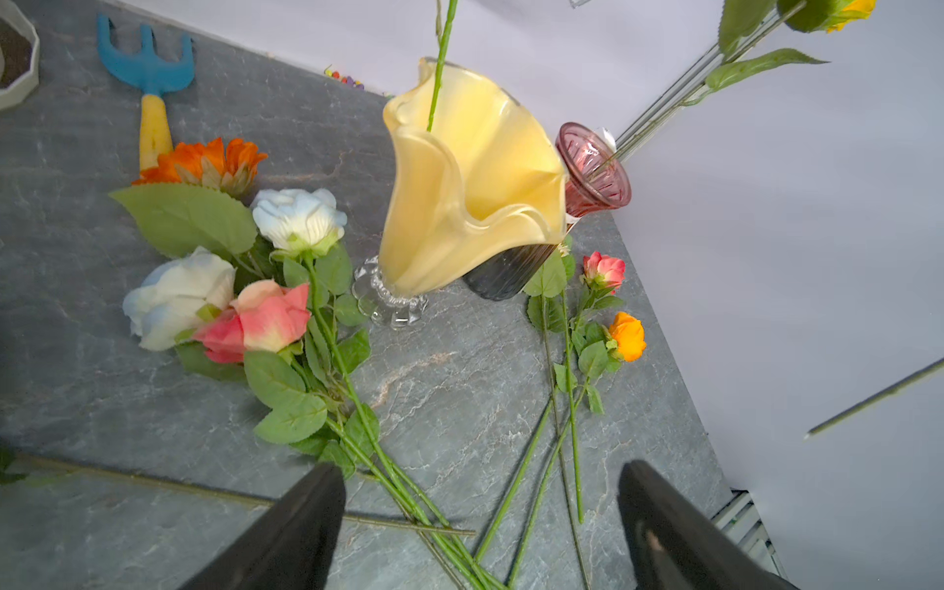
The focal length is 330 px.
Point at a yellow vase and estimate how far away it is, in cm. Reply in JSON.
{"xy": [477, 158], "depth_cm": 29.3}
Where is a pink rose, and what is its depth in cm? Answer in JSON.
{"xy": [263, 322], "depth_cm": 26.1}
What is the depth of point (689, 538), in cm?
6.5
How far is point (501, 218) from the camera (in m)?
0.20
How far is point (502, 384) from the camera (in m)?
0.42
